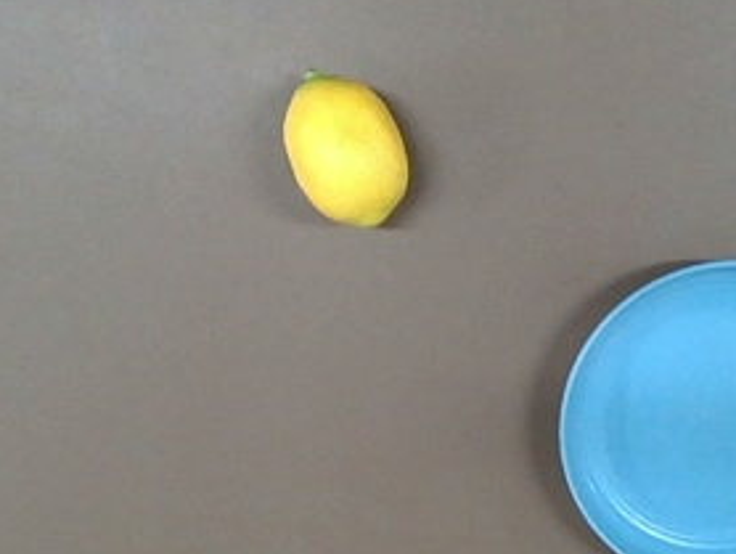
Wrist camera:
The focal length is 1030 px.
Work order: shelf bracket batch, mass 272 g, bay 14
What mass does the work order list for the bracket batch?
272 g
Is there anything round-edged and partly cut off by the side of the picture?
Yes, something round-edged runs out of view on the right.
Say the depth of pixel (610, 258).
608 mm
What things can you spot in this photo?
I can see a yellow lemon and part of a blue plate on a grey-brown surface.
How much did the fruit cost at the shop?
I can't tell its price from a photo.
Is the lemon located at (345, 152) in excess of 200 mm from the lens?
yes
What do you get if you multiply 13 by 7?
Multiplying 13 by 7 gives 91.
